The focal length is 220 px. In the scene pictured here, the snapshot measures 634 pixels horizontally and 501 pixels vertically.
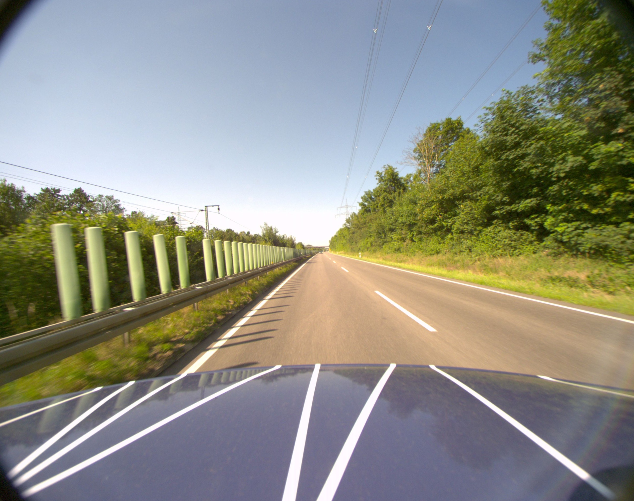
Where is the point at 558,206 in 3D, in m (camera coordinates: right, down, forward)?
(10.27, -1.99, 9.52)

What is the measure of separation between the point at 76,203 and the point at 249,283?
49.9 m

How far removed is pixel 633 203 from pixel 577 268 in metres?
2.60

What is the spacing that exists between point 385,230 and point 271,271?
949 inches

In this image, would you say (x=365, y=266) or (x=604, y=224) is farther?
(x=365, y=266)

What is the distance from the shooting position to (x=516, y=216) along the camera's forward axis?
12046mm

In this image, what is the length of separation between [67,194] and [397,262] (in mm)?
55861

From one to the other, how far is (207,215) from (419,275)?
22451 mm

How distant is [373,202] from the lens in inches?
1617

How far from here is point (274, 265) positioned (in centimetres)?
1540

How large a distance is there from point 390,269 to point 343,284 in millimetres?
7260

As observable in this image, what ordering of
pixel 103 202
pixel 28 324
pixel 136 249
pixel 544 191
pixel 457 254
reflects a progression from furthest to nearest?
pixel 103 202
pixel 457 254
pixel 544 191
pixel 136 249
pixel 28 324

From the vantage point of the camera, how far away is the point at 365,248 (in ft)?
161

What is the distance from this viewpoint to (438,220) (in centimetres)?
1811

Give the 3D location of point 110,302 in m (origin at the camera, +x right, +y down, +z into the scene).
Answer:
(-4.87, 1.16, 5.22)

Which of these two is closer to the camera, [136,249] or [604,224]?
[136,249]

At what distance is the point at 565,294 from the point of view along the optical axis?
23.3ft

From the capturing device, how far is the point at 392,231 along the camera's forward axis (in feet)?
100

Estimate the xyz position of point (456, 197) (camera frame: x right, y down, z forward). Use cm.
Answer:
(947, -383, 1526)

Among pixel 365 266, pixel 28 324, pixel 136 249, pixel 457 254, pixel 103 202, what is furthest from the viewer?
pixel 103 202

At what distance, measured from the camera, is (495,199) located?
13.5 m

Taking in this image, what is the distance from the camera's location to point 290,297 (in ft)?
26.3

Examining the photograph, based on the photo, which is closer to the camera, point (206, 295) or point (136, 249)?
point (206, 295)
